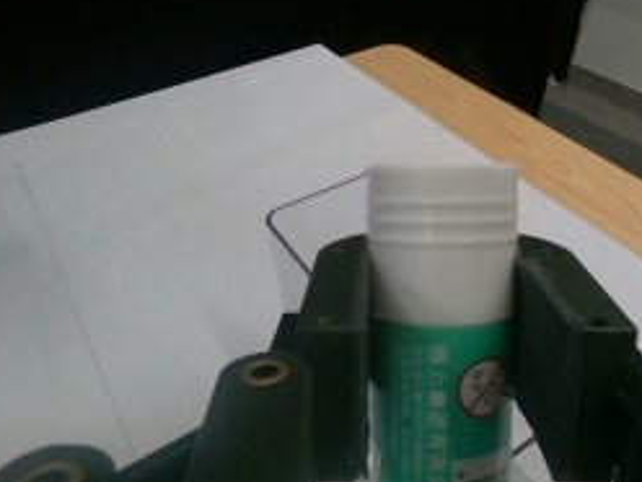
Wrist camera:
Operator: depth of point column 187, row 343 relative to point column 472, row 273, how much more
Report lengths in meters. Tell me briefly.
Robot: 0.225 metres farther.
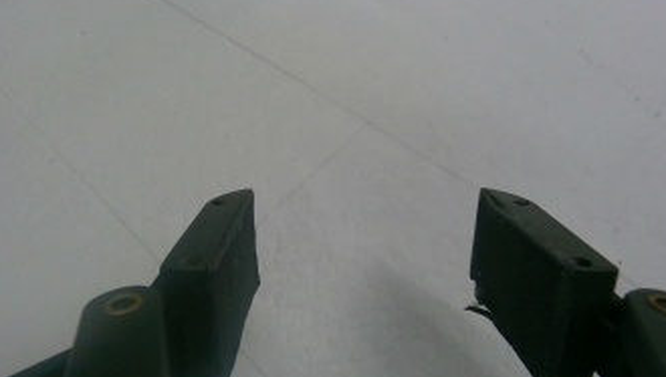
Operator: depth of point column 99, row 200 relative to point column 356, row 265, how much more
Report lengths in meters. Tell me briefly.
Robot: 0.022 metres farther.
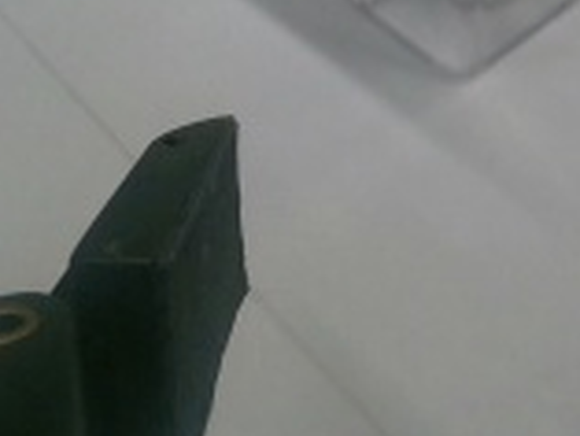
Operator: depth of point column 360, row 16 relative to point column 397, row 242, how much more
Report lengths in meters. Tell me briefly.
Robot: 0.042 metres farther.
